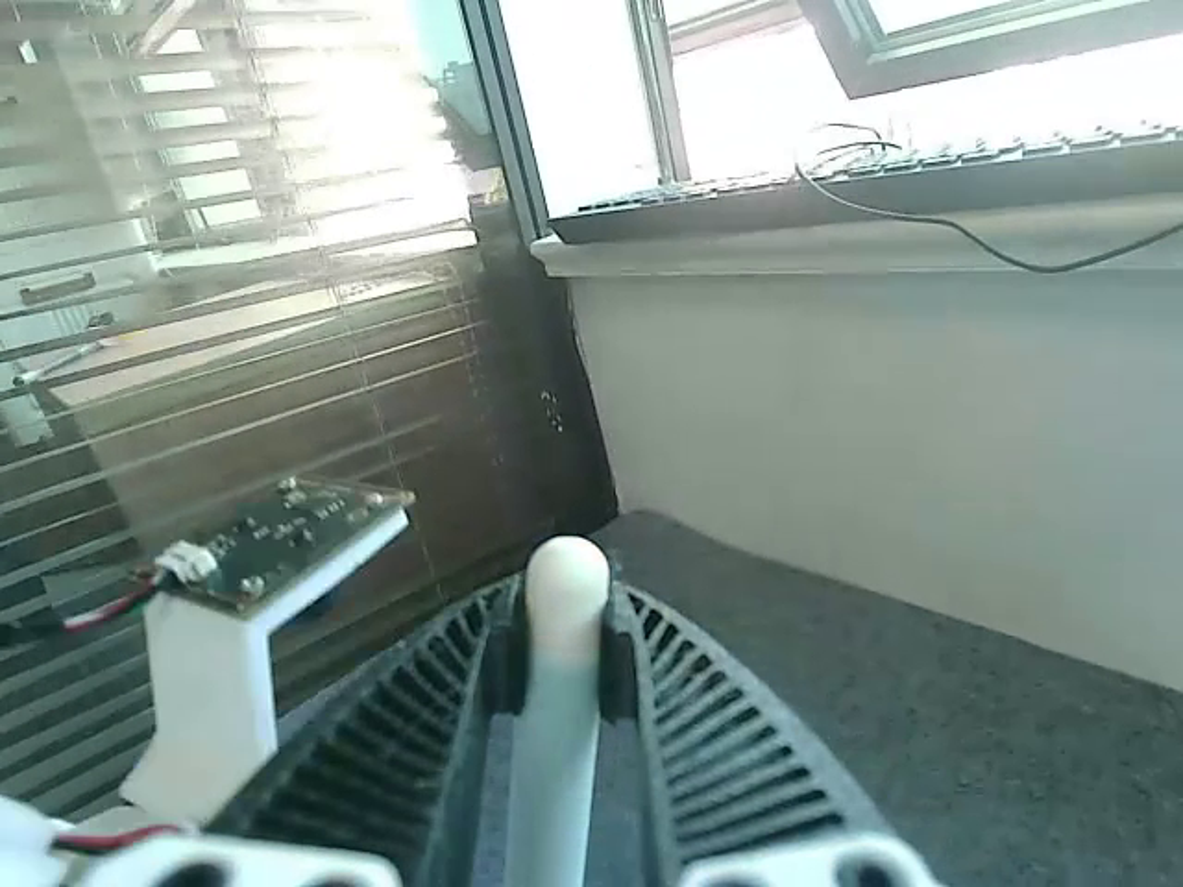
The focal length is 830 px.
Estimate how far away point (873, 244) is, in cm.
48.7
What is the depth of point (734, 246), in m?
0.572
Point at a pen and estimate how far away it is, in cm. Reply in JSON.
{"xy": [555, 721], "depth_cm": 12.3}
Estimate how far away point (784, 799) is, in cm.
8.5
